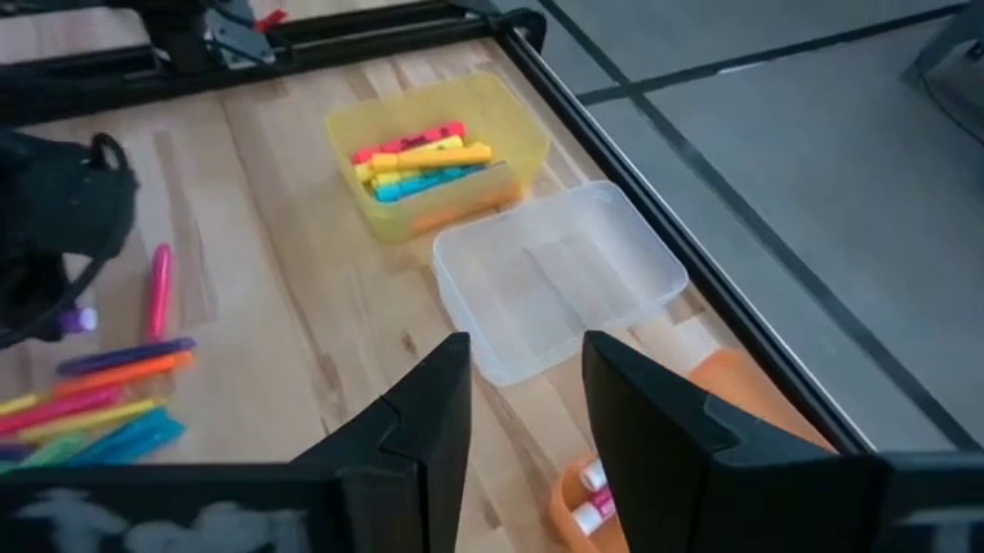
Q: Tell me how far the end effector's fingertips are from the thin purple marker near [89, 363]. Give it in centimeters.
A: 40.2 centimeters
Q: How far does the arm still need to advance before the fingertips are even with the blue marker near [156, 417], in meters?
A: 0.199 meters
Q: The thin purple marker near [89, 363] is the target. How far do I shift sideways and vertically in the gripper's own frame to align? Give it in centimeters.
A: 30.5 centimeters to the left; 13.5 centimeters down
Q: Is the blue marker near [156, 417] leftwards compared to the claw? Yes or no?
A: yes
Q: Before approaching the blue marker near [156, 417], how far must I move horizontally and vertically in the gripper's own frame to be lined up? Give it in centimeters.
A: 24.8 centimeters to the left; 16.5 centimeters down
